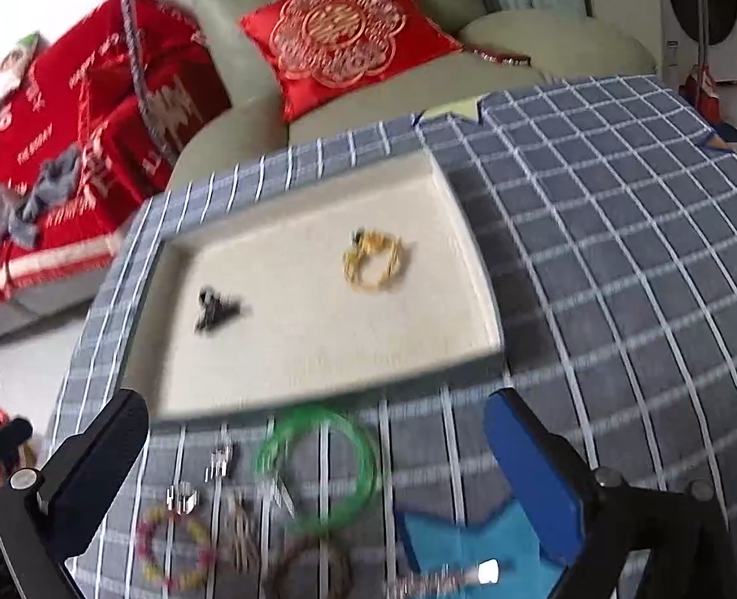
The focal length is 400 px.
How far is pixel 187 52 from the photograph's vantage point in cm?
109.4

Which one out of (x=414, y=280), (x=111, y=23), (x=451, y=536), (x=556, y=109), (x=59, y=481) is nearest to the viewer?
(x=59, y=481)

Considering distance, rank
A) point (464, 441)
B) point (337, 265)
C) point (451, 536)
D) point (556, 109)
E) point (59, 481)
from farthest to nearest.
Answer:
point (556, 109), point (337, 265), point (464, 441), point (451, 536), point (59, 481)

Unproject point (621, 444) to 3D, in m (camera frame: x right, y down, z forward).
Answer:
(0.146, 0.082, 0.183)

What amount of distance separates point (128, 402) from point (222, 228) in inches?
12.63

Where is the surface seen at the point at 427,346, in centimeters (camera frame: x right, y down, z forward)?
(3.9, 3.0, 25.9)

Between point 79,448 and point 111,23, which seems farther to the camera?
point 111,23

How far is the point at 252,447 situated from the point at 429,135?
0.347 metres

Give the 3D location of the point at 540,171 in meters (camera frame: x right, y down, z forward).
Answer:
(0.158, -0.111, 0.323)

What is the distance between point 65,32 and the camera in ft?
3.241

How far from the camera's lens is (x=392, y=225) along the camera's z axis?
0.334 m

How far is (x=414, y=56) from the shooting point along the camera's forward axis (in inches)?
28.37

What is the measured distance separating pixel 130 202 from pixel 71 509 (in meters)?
0.999

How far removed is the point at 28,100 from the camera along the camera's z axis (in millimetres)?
1083

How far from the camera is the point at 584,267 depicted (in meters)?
0.256

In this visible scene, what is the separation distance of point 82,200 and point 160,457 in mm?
1035

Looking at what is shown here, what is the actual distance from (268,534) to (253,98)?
1.040 m

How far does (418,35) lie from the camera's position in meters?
0.719

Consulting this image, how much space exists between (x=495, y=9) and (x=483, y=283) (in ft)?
3.738

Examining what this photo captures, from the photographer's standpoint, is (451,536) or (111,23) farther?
(111,23)

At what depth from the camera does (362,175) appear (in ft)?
1.156

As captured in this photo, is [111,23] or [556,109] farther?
[111,23]

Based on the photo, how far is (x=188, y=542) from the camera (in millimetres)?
217
